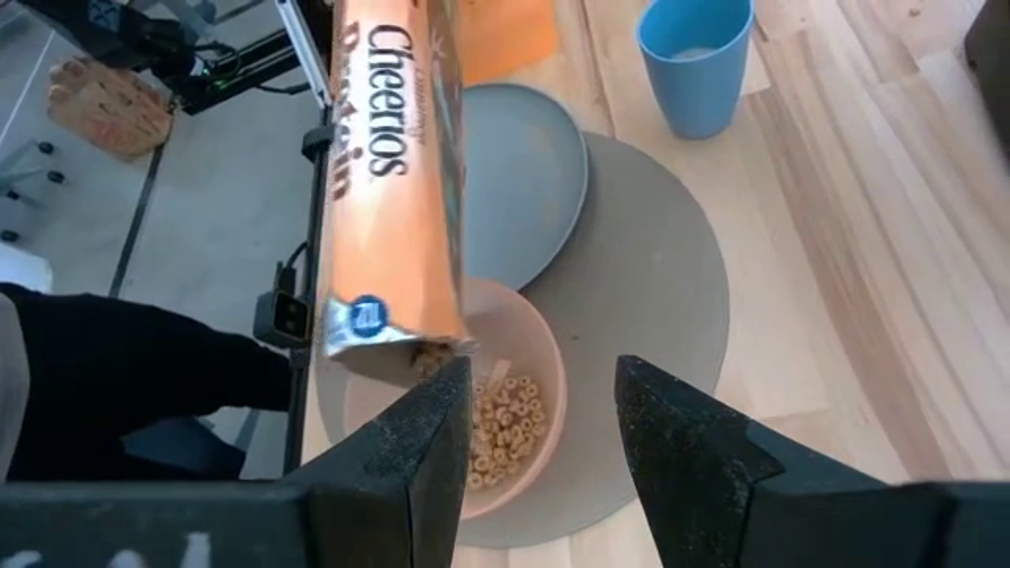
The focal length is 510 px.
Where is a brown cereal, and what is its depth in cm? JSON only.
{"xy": [504, 417], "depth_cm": 38.7}
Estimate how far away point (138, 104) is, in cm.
234.6
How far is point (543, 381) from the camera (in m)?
0.378
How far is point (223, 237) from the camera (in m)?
2.007
